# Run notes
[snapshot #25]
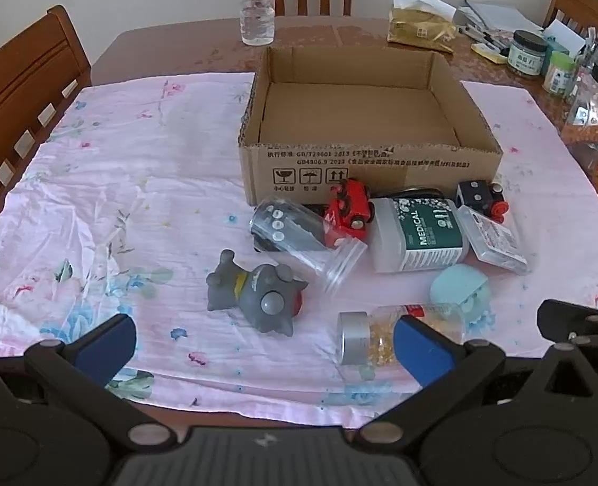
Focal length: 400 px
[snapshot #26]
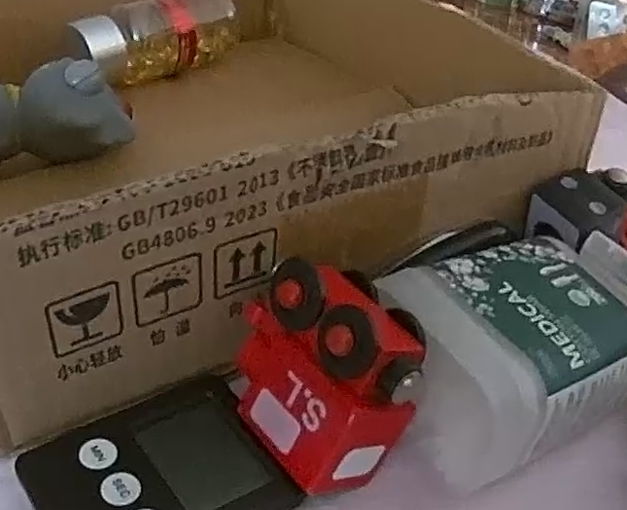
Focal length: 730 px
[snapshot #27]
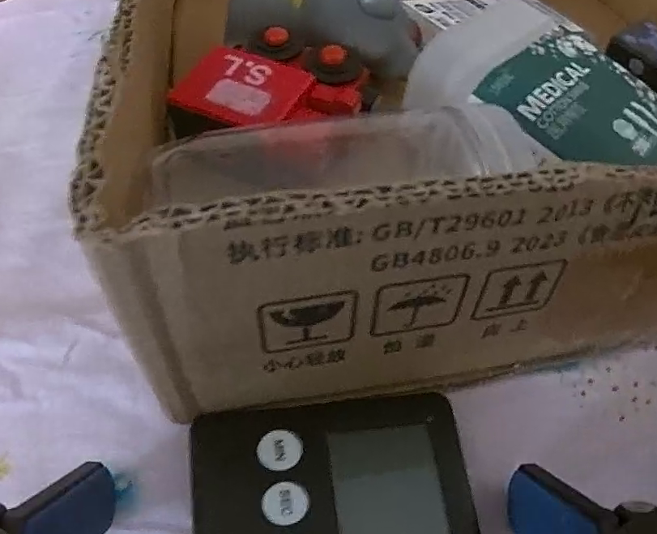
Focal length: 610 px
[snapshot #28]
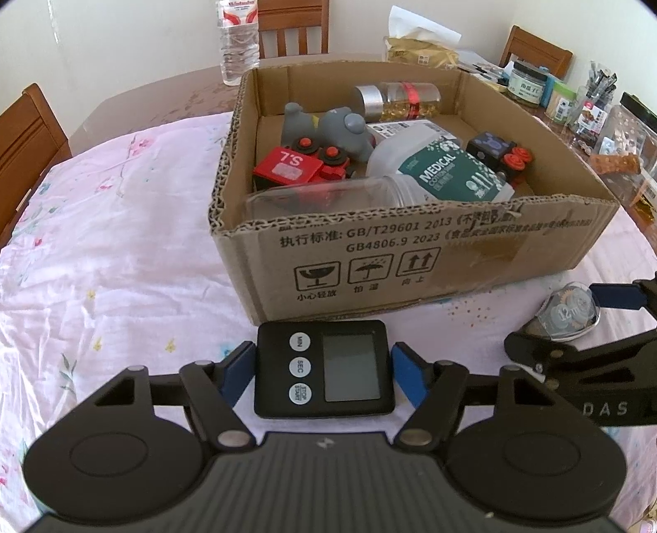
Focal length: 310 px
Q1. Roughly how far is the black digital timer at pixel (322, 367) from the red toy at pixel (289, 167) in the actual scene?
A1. 11.9 cm

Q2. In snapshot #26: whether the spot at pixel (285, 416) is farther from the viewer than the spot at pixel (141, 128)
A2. nope

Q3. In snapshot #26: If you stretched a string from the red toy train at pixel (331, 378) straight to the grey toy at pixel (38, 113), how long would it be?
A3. 16.2 cm

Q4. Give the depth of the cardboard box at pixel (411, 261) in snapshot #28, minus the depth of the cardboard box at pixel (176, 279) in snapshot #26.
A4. -5.0 cm

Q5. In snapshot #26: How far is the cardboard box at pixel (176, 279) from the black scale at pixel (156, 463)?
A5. 5.0 cm

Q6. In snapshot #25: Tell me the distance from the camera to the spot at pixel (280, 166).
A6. 34.5 cm

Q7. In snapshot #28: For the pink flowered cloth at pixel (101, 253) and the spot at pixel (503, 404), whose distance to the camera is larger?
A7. the pink flowered cloth at pixel (101, 253)

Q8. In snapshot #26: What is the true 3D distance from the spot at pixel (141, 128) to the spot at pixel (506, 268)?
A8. 18.3 cm

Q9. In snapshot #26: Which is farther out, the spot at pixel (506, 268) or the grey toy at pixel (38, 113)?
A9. the grey toy at pixel (38, 113)

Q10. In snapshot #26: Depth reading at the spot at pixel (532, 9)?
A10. 62.9 cm

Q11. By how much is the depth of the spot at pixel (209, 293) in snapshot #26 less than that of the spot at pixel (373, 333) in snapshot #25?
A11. 6.4 cm

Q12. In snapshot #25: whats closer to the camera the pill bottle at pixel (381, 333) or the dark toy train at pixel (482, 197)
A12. the pill bottle

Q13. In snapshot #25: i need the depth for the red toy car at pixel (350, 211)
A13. 32.3 cm

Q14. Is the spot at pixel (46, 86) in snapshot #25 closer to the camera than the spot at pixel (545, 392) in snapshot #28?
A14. nope

